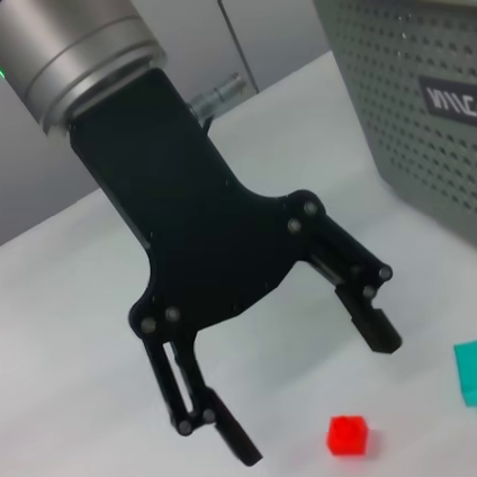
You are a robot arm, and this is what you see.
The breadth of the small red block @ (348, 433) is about 1.9cm.
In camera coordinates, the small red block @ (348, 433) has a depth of 31.8cm.
